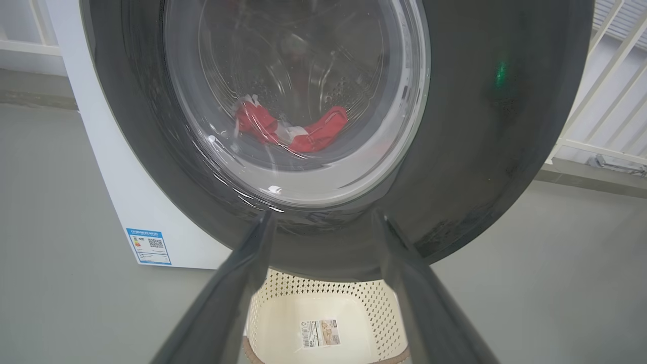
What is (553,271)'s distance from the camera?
2.444 feet

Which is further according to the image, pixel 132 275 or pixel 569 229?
pixel 569 229

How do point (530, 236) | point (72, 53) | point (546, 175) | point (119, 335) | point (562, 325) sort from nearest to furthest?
point (72, 53) → point (119, 335) → point (562, 325) → point (530, 236) → point (546, 175)

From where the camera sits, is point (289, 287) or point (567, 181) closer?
point (289, 287)

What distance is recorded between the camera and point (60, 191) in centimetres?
69.2

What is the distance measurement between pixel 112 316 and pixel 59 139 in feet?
2.77

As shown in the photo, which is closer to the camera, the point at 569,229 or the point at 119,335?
the point at 119,335

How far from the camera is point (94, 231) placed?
1.998 ft

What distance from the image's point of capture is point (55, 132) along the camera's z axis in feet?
3.00

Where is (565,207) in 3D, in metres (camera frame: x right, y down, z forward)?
(1.060, 0.131, 1.019)

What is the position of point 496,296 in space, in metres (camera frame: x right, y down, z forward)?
(0.471, 0.322, 0.642)

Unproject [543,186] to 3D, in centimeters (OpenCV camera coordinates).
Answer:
(104.7, 4.4, 112.0)

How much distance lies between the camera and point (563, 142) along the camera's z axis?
3.767 feet

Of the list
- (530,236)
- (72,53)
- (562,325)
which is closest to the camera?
(72,53)

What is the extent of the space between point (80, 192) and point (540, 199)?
172.3 cm

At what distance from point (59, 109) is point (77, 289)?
3.249 ft

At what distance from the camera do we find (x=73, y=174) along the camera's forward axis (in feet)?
2.49

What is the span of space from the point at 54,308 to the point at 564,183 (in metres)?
1.86

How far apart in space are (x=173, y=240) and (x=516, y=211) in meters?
1.18

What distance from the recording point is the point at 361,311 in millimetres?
541

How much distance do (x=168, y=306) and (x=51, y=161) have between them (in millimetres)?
751

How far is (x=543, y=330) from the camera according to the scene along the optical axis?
1.887ft

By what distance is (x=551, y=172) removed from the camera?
1121 millimetres
